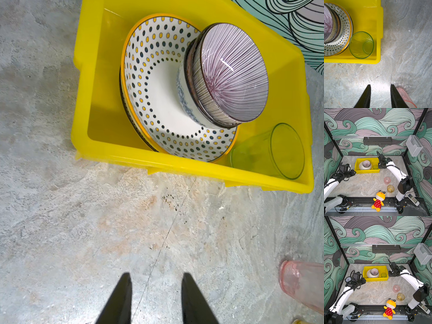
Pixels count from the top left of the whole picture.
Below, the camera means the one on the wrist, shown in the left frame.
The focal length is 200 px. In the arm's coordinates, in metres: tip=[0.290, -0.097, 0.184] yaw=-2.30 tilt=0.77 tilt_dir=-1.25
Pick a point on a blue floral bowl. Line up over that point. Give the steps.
Blue floral bowl: at (185, 106)
Where the gripper would land: (93, 235)
Gap right in the picture ≈ 0.095 m
Gap up in the picture ≈ 0.152 m
Picture right, in the arm's axes = (cos(yaw), sin(yaw)) = (cos(-2.30), sin(-2.30)) = (-0.666, -0.746)
Picture up, in the arm's axes = (-sin(yaw), cos(yaw)) = (0.746, -0.666)
Move = gap right × picture right + gap up × picture up = 0.095 × (-0.666, -0.746) + 0.152 × (0.746, -0.666) = (0.050, -0.172) m
Goal = tip + move = (0.290, -0.097) + (0.050, -0.172) = (0.340, -0.269) m
Distance to move = √(0.050² + (-0.172)²) = 0.179 m
Lined up already (within 0.02 m)? 0.179 ≥ 0.02, so no
